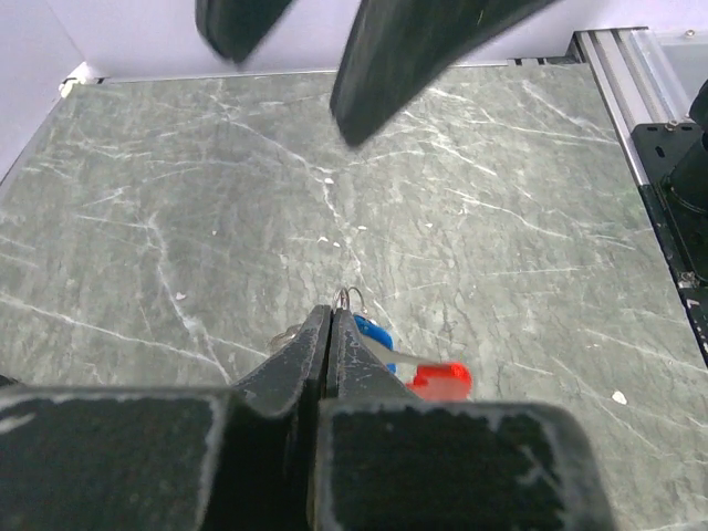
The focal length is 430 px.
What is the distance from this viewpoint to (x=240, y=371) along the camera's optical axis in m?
0.37

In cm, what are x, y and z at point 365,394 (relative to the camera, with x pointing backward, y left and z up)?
(-7.9, -0.2, -2.3)

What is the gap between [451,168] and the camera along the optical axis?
1.537ft

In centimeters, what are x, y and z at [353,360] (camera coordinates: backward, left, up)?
(-9.7, 0.0, -2.1)

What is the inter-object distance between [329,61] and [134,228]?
1.188 ft

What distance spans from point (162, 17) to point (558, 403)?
664 millimetres

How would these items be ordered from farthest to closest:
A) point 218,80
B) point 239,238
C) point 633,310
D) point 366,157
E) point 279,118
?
point 218,80, point 279,118, point 366,157, point 239,238, point 633,310

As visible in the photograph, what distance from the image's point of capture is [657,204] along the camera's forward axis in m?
0.42

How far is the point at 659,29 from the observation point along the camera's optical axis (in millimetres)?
565

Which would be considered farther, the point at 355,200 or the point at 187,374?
the point at 355,200

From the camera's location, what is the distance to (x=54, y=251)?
454 millimetres

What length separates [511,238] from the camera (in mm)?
415

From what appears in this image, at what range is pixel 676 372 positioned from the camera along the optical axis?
33.7cm

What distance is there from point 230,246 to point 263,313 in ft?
0.29

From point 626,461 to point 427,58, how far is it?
34.5cm

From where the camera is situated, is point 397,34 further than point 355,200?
No

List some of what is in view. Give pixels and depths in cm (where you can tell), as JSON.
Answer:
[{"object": "table", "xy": [498, 200], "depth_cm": 44.0}, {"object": "flat red plastic tag", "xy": [443, 378]}]

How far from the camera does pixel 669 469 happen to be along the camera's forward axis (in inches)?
11.92
